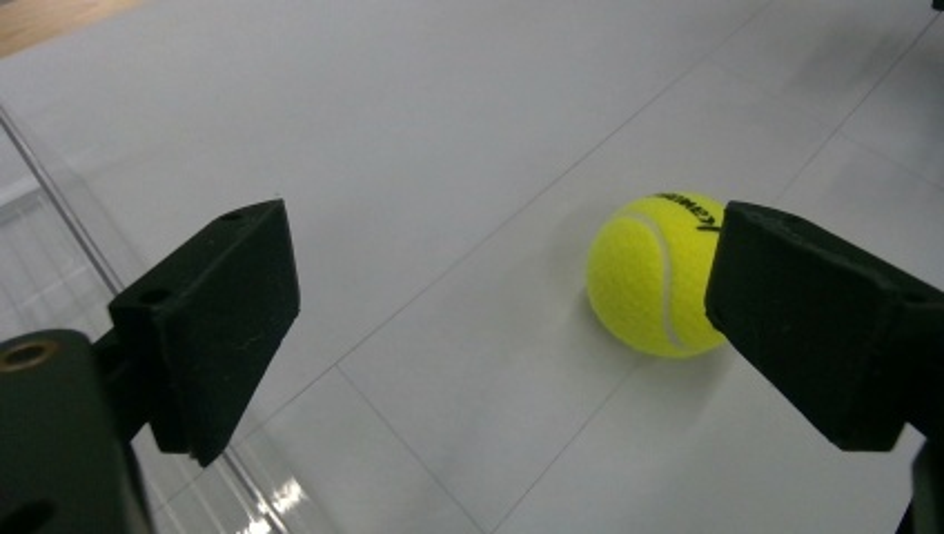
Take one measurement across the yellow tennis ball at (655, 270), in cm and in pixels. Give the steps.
Real span ~ 6.3 cm
Endpoints: (655, 194), (655, 354)
Apparent span = 354 - 194 = 160 px
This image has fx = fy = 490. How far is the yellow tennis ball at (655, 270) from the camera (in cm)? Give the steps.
Depth = focal length * real span / apparent span = 490 * 6.3 / 160 = 19.3 cm
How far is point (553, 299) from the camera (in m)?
0.23
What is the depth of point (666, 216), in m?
0.18
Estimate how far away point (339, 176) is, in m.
0.26
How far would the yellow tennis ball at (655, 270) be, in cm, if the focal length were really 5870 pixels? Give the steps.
Depth = focal length * real span / apparent span = 5870 * 6.3 / 160 = 231.1 cm
